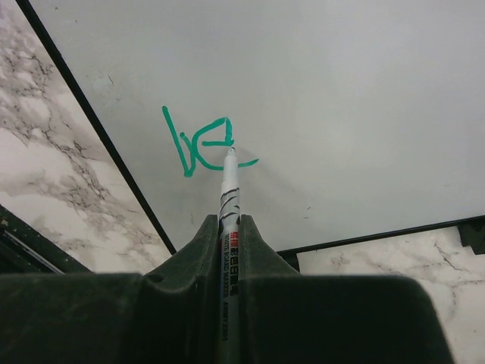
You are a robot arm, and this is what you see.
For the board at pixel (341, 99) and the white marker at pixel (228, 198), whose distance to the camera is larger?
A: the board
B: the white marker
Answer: A: the board
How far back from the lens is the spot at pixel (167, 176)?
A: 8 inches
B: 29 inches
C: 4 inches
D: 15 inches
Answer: A: 8 inches
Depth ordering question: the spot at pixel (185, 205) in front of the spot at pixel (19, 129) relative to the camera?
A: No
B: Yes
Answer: B: Yes
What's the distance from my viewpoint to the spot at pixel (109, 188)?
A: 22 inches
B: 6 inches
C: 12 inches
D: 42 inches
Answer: C: 12 inches
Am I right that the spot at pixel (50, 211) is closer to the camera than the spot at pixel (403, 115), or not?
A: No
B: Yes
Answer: A: No
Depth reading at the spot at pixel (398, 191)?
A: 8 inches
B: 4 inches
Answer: A: 8 inches
